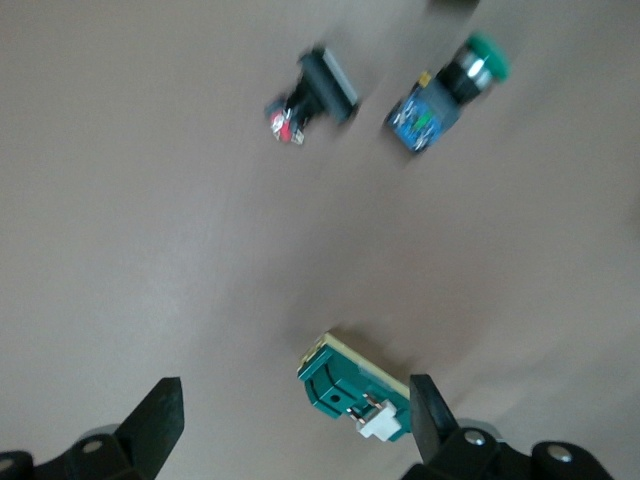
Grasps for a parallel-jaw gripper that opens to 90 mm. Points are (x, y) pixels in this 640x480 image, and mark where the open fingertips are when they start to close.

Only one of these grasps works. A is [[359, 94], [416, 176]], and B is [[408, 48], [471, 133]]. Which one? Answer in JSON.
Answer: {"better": "B", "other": "slips"}

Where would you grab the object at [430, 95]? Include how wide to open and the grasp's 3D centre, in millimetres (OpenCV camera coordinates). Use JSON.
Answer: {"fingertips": [[409, 62], [463, 126]], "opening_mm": 59, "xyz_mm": [81, -103, 272]}

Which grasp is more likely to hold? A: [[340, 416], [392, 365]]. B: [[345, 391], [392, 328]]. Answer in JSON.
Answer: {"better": "A", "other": "finger_hits_object"}

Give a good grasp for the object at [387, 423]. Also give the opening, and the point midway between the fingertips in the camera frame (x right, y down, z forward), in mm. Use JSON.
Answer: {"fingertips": [[301, 391], [347, 338]], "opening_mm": 76, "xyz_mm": [1, 114, 355]}

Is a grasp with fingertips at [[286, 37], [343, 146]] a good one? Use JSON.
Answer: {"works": true}

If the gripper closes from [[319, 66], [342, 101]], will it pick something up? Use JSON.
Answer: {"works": false, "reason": "too_narrow"}

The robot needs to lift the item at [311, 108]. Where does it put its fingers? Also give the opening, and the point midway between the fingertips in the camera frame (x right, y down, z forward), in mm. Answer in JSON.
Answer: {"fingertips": [[273, 81], [361, 115]], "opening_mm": 67, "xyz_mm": [-3, -102, 277]}

